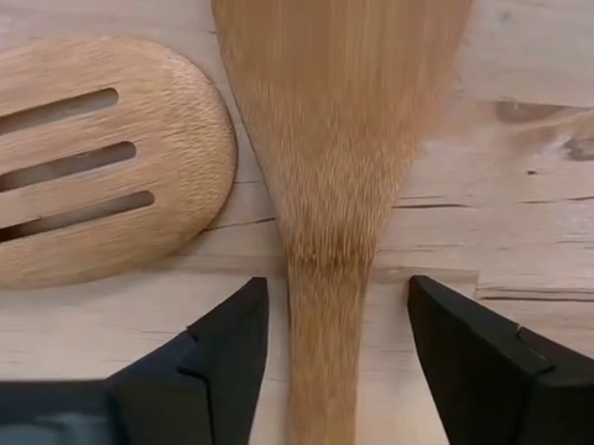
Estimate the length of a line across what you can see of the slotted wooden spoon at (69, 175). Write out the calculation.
True span ≈ 5.8 cm
Opposite edges: (69, 38), (69, 282)
Apparent span = 282 − 38 = 244 px
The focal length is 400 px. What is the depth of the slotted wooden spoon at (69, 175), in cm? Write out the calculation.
Depth = focal length × true span / apparent span = 400 × 5.8 / 244 = 9.5 cm
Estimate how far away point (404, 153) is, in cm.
8.5
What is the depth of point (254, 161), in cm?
9.3
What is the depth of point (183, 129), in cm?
8.9
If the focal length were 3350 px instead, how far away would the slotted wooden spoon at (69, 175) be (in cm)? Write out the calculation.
Depth = focal length × true span / apparent span = 3350 × 5.8 / 244 = 79.6 cm
